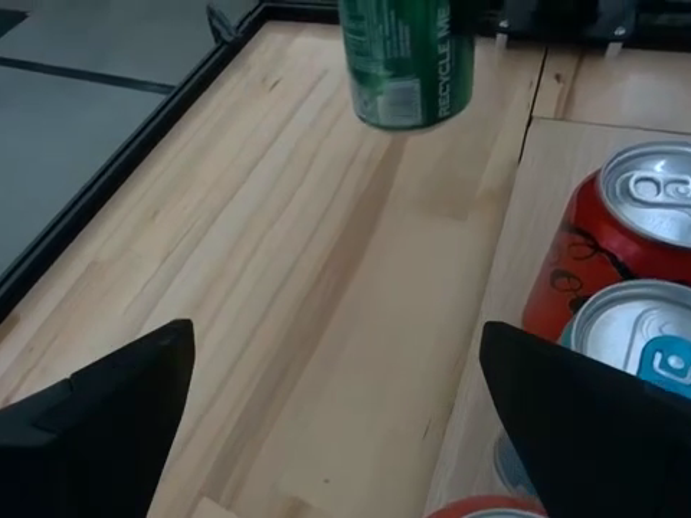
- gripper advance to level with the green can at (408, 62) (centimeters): 15.8
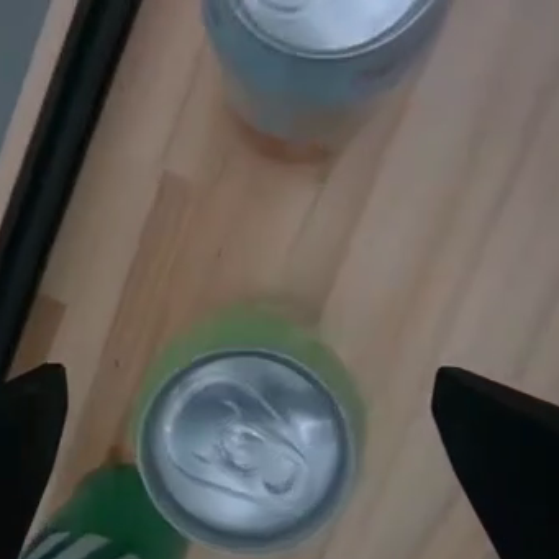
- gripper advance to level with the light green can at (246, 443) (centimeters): 1.1
